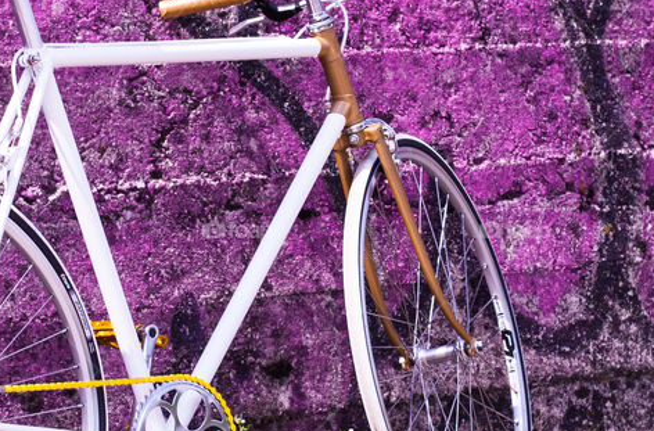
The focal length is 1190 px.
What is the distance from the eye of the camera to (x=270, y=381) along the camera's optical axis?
3.15 metres

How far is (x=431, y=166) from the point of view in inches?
124

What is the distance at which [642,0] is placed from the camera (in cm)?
383

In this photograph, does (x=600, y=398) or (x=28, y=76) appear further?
(x=600, y=398)

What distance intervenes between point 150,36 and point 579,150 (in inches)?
54.4

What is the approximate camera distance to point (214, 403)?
8.43 feet

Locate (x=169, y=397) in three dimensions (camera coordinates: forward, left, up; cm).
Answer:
(252, 34, -39)

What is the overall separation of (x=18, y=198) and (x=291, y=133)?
790 millimetres

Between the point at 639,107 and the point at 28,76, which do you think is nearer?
the point at 28,76

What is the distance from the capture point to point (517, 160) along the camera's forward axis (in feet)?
11.8

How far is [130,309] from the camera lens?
3.00 metres

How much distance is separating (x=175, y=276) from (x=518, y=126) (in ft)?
3.83

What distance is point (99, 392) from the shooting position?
8.27 feet

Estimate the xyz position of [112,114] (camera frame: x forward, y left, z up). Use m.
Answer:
(3.02, 0.55, 0.26)

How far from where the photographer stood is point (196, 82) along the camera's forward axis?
3.15 m

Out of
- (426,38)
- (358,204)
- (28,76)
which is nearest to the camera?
(28,76)

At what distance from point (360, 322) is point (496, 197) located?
98 cm

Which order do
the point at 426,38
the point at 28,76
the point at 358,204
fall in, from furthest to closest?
the point at 426,38
the point at 358,204
the point at 28,76

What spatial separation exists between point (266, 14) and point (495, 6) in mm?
924

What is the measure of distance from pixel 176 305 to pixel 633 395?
1.49 metres

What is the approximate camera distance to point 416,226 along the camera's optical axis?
3.06 meters

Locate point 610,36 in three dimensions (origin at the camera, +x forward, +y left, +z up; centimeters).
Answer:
(376, -86, 54)
